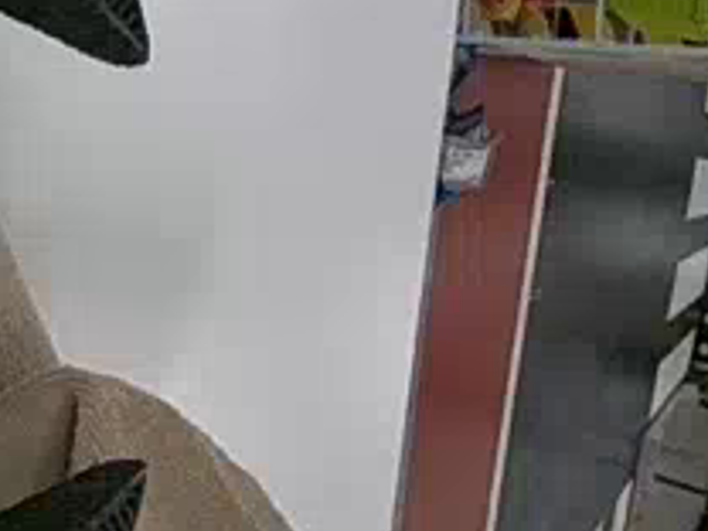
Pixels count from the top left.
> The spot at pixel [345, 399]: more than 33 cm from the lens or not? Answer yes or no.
yes
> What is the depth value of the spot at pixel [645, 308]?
In camera coordinates, the spot at pixel [645, 308] has a depth of 527.2 cm.
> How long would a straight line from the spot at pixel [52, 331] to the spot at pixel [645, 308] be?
From the spot at pixel [52, 331] to the spot at pixel [645, 308] it is 545.0 cm.
